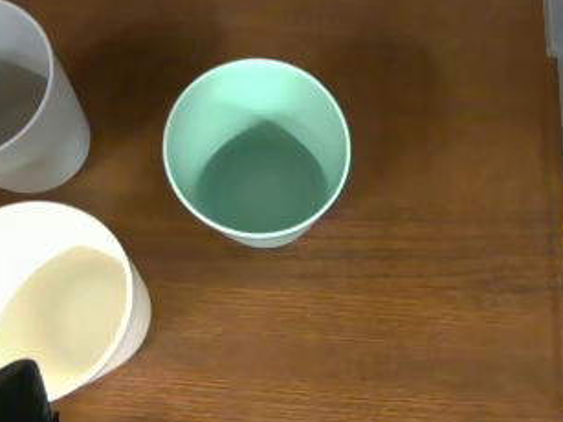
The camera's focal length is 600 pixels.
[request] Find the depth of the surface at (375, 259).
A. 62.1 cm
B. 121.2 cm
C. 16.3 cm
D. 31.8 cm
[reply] D
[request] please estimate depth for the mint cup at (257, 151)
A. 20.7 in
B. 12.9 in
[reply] B
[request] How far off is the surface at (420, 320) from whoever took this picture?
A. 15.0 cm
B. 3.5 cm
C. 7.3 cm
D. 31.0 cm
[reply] D
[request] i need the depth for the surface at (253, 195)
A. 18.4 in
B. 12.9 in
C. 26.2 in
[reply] B
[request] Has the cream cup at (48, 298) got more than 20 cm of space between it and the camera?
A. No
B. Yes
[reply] B
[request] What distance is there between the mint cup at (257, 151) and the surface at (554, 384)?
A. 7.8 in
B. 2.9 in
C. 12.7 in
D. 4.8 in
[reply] A
